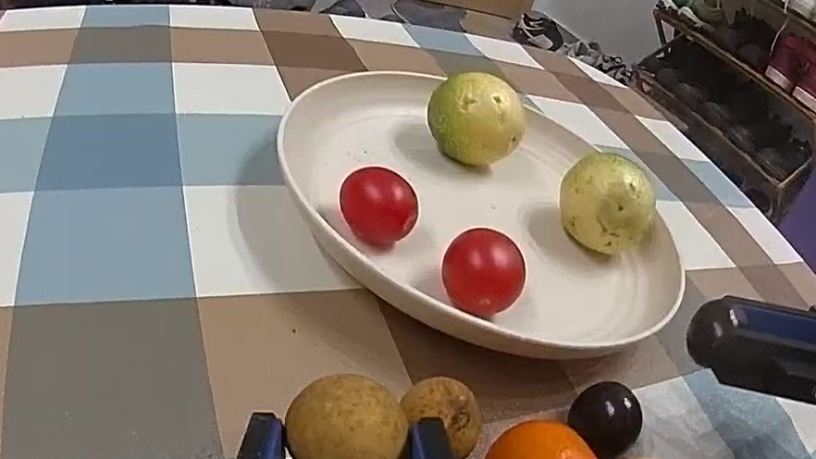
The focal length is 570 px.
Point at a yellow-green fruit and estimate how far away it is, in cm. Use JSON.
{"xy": [477, 116], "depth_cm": 28.9}
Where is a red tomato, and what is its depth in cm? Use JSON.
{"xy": [482, 270], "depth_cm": 21.8}
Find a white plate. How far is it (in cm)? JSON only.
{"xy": [585, 303], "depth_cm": 25.7}
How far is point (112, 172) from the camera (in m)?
0.257
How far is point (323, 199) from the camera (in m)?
0.267
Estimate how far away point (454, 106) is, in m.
0.293
